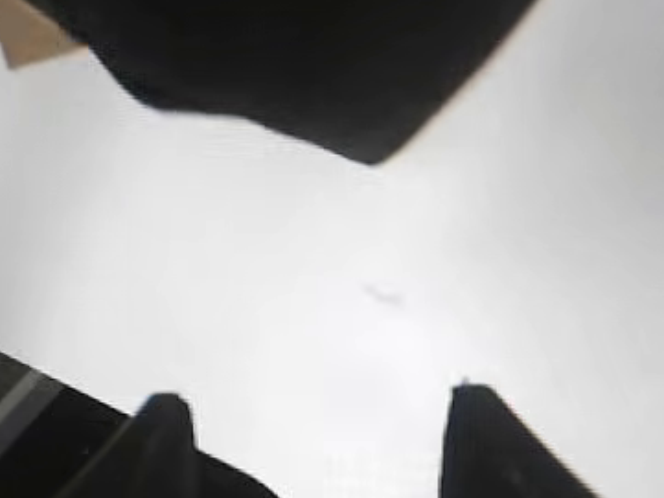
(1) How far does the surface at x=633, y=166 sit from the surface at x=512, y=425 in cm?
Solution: Estimated: 21.1 centimetres.
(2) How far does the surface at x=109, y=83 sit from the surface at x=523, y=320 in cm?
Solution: Estimated: 18.3 centimetres.
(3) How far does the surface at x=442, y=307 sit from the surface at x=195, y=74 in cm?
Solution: Estimated: 11.9 centimetres.
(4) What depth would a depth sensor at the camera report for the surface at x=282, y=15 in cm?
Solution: The surface at x=282, y=15 sits about 28.3 centimetres away.
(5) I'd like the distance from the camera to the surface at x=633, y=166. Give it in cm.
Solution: Estimated at 29.7 centimetres.
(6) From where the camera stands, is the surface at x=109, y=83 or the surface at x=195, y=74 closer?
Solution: The surface at x=195, y=74 is closer.
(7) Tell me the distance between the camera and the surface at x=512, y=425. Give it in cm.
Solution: Depth: 10.7 centimetres.
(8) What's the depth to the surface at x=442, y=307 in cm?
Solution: Estimated at 32.5 centimetres.
